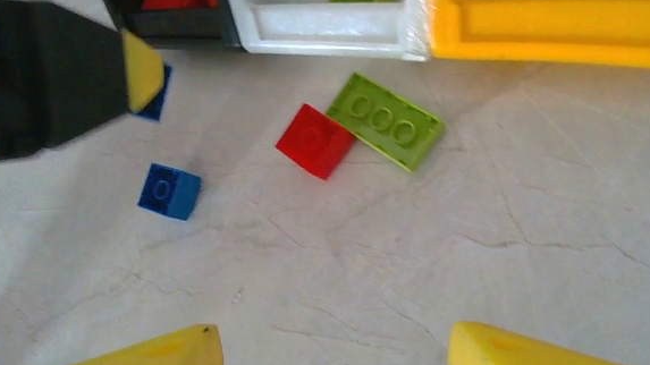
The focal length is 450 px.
If objects are stored in an array ordered by image column, with index 0 at the left, which gets the last index: the small blue brick at pixel (170, 191) or the lime green brick at pixel (397, 128)? Answer: The lime green brick.
From the middle of the image, which direction, right or left, should a sideways sweep go so that it meets the small blue brick at pixel (170, 191) on its way to the border? Answer: Left.
If the image were displayed upside down on a monitor, which of the small blue brick at pixel (170, 191) or the lime green brick at pixel (397, 128) would a viewer see further up the screen? Answer: The small blue brick.
